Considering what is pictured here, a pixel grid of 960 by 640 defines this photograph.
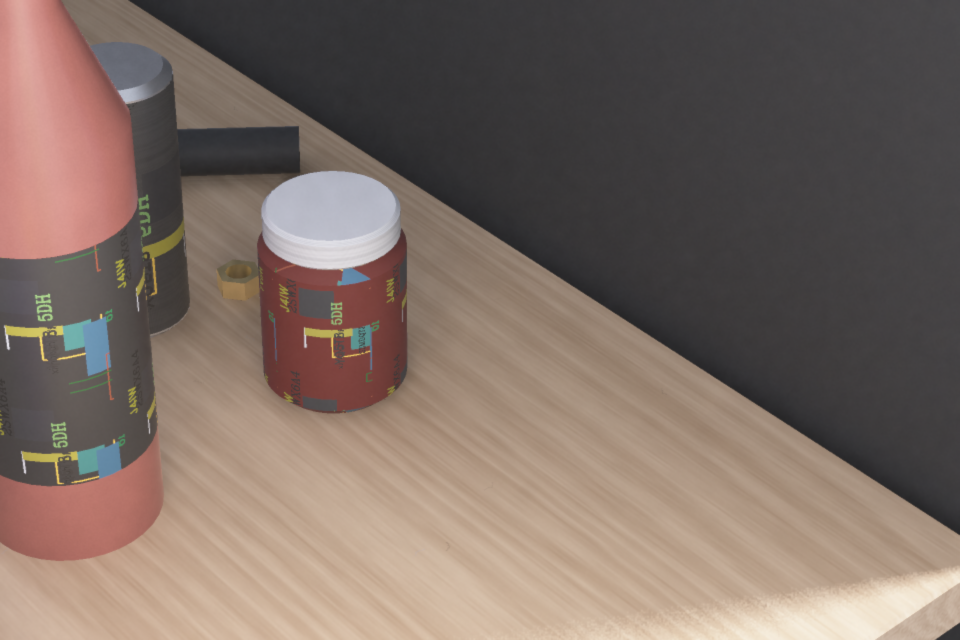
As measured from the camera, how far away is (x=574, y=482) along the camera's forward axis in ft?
3.140

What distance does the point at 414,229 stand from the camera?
3.671ft

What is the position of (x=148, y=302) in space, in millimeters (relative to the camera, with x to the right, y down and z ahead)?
(-154, -8, 1023)

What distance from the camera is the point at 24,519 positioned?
901 mm

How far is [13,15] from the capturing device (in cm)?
79.0

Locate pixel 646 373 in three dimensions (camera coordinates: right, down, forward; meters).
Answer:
(0.077, 0.025, 1.022)

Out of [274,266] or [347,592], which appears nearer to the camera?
[347,592]

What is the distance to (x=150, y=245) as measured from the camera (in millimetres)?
1006

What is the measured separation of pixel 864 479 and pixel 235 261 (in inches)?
12.74

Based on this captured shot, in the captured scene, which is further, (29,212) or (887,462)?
(887,462)

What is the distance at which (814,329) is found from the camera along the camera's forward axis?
97.6 cm

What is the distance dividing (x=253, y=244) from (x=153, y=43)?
22.2 centimetres

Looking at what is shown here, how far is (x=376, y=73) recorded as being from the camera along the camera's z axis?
1.168m

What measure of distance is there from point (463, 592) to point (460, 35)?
0.321m

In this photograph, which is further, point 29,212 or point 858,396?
point 858,396

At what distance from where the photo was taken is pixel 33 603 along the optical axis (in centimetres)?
88.9

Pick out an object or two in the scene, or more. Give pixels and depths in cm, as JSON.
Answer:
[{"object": "nut", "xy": [238, 279], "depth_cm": 106.2}]

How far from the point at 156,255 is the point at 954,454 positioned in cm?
36.8
